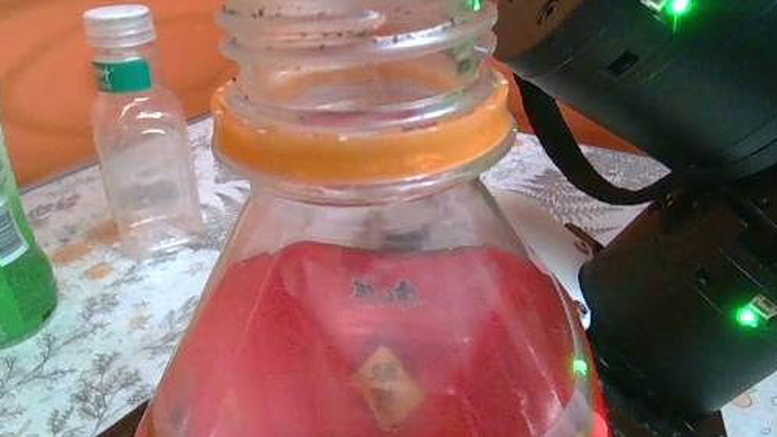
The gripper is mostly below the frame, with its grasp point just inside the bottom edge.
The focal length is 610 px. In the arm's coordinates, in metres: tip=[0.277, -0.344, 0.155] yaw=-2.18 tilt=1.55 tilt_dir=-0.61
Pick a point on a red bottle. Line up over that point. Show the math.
Red bottle: at (373, 419)
Spot straight below the gripper: (373, 428)
Error right in the picture ~ 0.001 m
Error up in the picture ~ -0.024 m
Picture right, in the arm's axes = (cos(yaw), sin(yaw)) = (cos(-2.18), sin(-2.18)) = (-0.572, -0.820)
Picture up, in the arm's axes = (-sin(yaw), cos(yaw)) = (0.820, -0.572)
Move = error right * picture right + error up * picture up = 0.001 * (-0.572, -0.820) + (-0.024) * (0.820, -0.572) = (-0.020, 0.013) m
Target = tip + move = (0.277, -0.344) + (-0.020, 0.013) = (0.257, -0.331) m
Length of the move = sqrt((-0.020)**2 + 0.013**2) = 0.024 m
Lined up already (within 0.02 m)? 0.024 >= 0.02, so no
